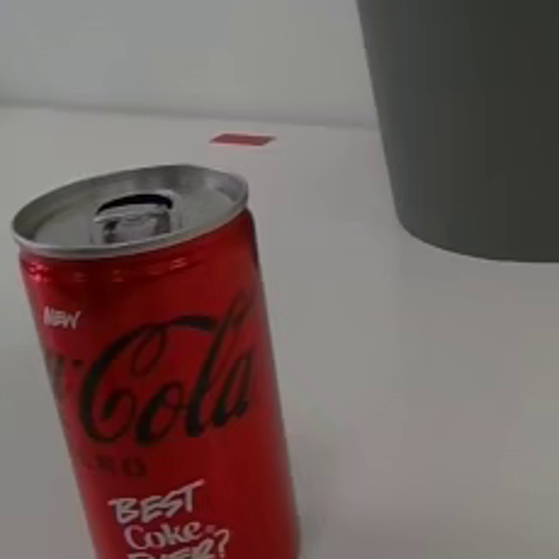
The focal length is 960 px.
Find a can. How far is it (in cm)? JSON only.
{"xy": [164, 397], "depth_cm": 20.0}
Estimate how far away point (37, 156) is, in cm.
65.6
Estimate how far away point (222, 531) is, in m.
0.217
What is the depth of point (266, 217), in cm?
50.1
